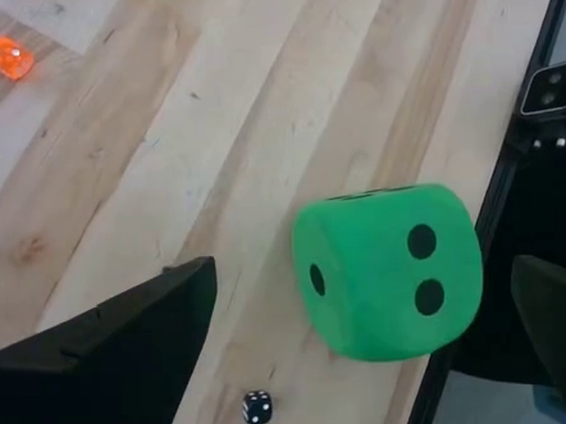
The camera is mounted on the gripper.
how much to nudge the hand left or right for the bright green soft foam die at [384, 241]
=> 0.6 inches to the right.
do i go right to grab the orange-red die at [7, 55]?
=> Nope.
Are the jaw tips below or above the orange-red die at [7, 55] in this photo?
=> Below.
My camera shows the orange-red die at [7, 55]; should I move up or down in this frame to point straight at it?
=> Up.
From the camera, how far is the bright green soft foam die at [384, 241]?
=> About 7.6 inches.
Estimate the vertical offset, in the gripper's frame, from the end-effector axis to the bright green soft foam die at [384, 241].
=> 1.1 inches down.
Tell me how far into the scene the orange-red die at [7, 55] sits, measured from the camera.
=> About 7.6 inches.
